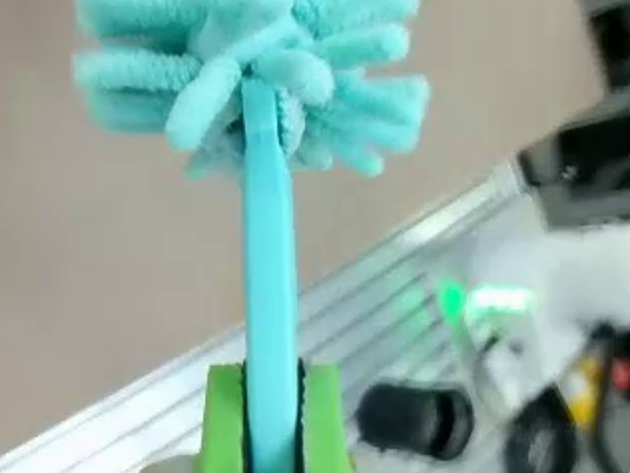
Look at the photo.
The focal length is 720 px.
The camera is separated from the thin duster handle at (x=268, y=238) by 5.5 inches.
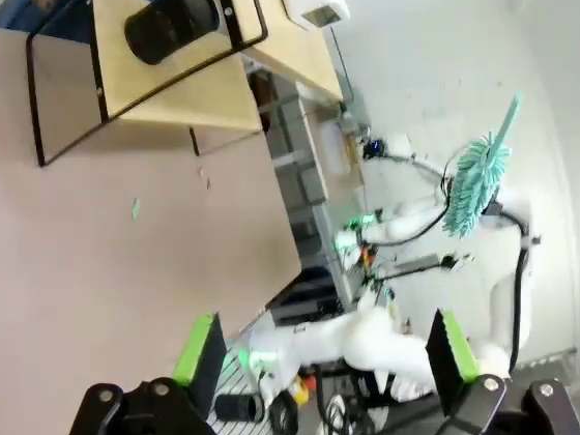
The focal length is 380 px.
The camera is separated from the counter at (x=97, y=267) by 19.6 inches.
